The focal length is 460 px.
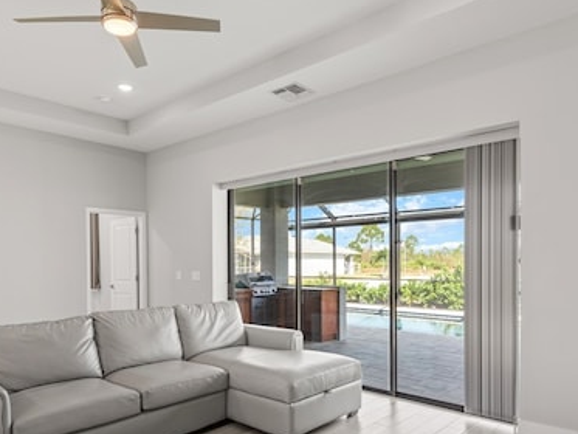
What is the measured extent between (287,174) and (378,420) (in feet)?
8.77

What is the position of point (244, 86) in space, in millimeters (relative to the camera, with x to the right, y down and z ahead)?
(-435, -1221, 4399)

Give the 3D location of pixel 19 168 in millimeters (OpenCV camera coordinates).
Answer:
(-3178, -569, 5301)

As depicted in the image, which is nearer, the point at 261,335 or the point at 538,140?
the point at 538,140

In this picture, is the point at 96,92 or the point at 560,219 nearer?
the point at 560,219

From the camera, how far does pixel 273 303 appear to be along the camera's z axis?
5.42m

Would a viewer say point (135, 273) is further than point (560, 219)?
Yes

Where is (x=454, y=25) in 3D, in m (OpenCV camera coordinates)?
(1.11, -1.29, 3.29)

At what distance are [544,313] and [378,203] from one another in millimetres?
1708

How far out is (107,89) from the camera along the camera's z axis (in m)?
4.78

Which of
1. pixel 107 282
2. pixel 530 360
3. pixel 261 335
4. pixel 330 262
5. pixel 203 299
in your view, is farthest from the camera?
pixel 107 282

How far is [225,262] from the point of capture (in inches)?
230

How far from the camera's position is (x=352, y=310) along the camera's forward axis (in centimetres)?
476

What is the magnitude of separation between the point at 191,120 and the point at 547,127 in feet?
11.4

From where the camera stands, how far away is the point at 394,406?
389 centimetres

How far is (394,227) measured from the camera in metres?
4.30

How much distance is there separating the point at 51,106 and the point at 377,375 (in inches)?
177

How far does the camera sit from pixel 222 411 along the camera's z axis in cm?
337

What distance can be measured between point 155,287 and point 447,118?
14.6ft

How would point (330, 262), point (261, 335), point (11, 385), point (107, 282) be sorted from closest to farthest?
point (11, 385) → point (261, 335) → point (330, 262) → point (107, 282)

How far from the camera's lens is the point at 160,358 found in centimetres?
355

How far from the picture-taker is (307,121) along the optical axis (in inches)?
188

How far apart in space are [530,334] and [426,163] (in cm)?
162
